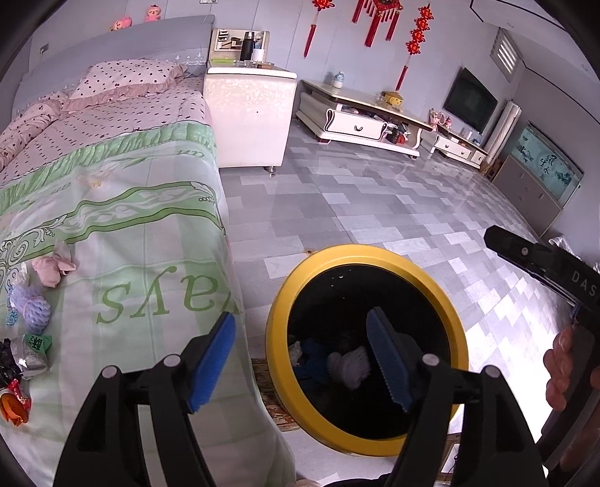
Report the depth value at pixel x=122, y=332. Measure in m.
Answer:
0.184 meters
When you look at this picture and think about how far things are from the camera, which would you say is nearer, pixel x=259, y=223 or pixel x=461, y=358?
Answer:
Pixel x=461, y=358
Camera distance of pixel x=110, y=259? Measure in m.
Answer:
0.236 meters
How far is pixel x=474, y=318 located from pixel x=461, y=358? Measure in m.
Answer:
1.012 meters
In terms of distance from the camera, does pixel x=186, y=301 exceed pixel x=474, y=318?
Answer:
No
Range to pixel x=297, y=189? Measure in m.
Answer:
1.275 meters
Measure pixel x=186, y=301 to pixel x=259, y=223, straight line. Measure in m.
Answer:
0.814 meters
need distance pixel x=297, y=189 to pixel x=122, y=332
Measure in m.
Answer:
1.174 meters
